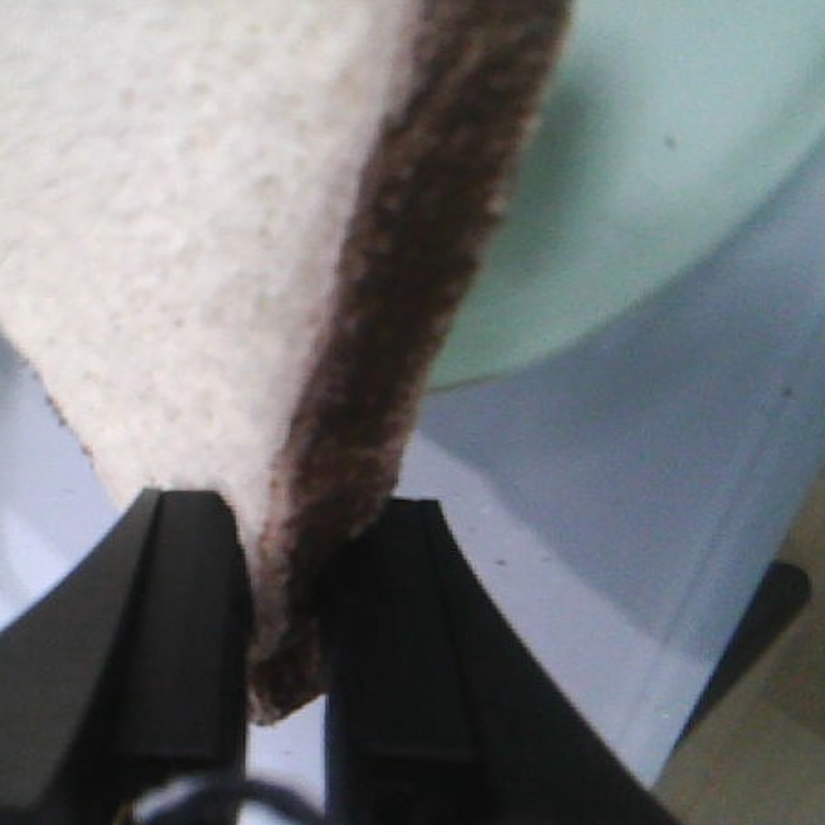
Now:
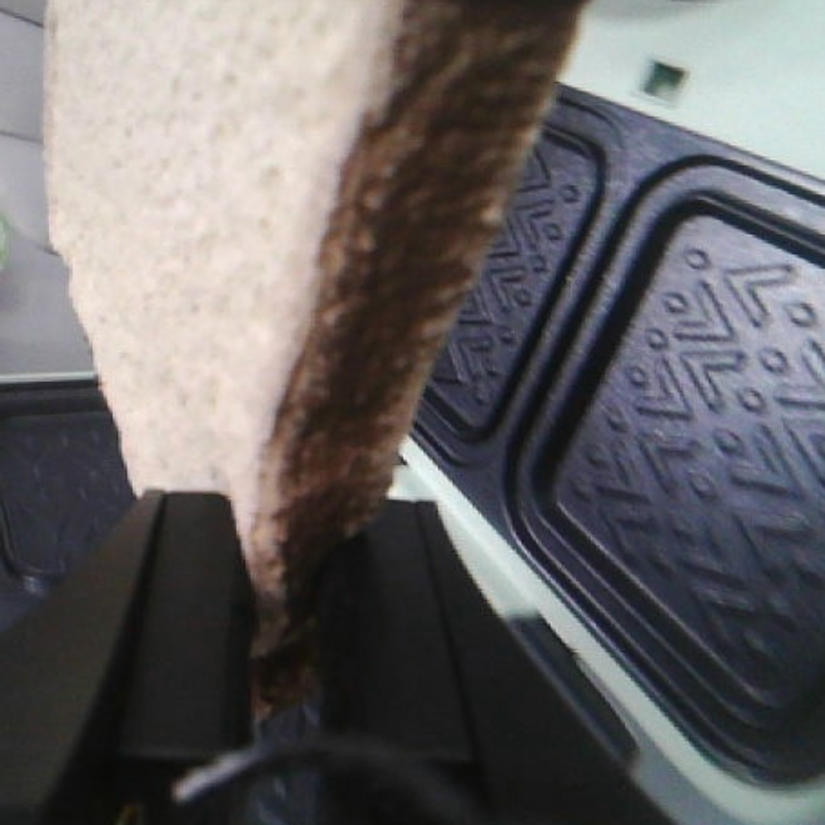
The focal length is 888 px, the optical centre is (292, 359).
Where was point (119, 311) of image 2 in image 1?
moved
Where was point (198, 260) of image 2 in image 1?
moved
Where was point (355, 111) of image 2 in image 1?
moved
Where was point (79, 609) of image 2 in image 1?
on the gripper
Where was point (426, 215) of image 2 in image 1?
on the gripper
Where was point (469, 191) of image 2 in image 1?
on the gripper
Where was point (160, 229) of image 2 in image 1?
moved
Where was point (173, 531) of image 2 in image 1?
on the gripper
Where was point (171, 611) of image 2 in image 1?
on the gripper
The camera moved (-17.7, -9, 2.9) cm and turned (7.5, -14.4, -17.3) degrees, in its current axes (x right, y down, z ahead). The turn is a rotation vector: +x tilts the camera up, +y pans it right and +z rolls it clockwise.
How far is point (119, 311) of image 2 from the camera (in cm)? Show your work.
Same point in image 1: it moved, so can't triangulate
Estimated depth ≈ 15.8 cm
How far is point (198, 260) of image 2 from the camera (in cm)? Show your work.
Same point in image 1: it moved, so can't triangulate
Estimated depth ≈ 11.7 cm
